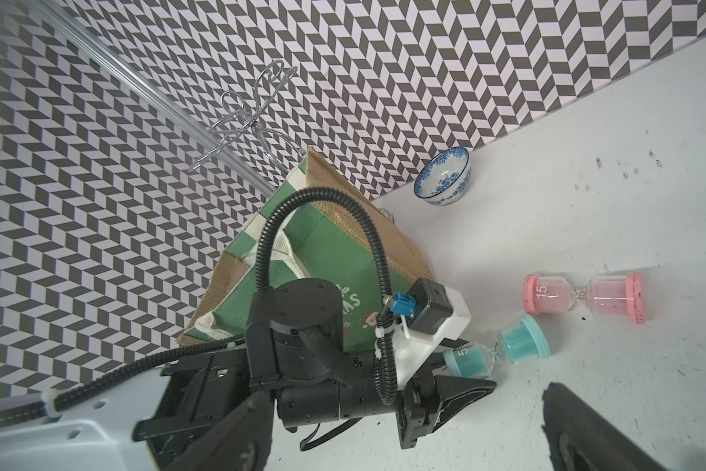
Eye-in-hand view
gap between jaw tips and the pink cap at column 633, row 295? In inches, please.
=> 10.1in
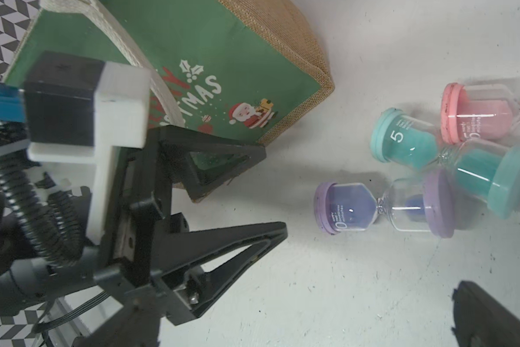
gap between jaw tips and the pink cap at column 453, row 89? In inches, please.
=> 7.5in
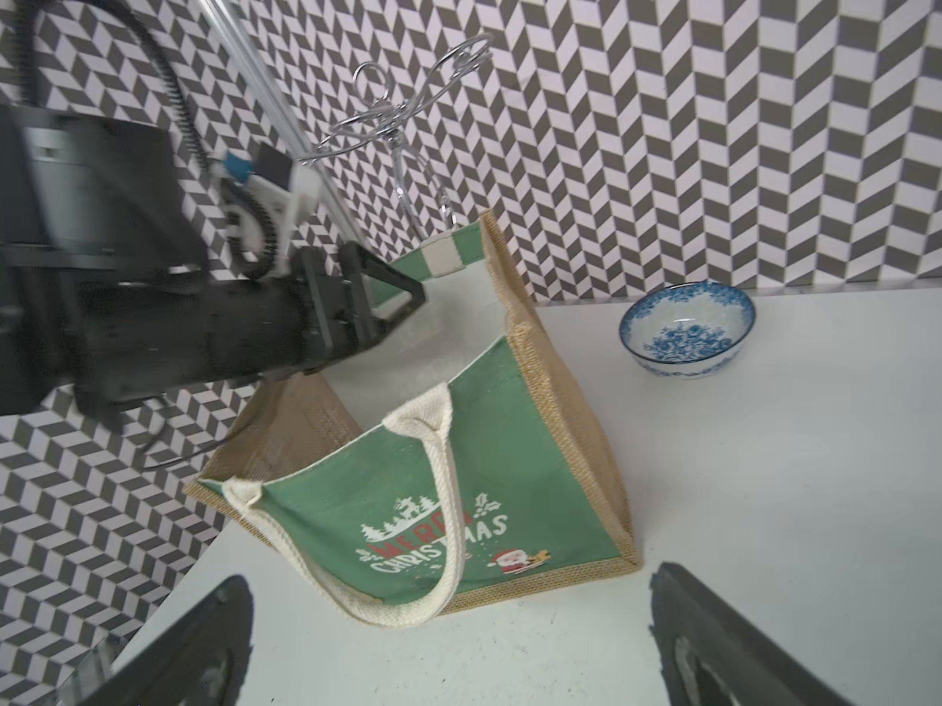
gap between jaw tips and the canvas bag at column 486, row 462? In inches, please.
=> 6.0in
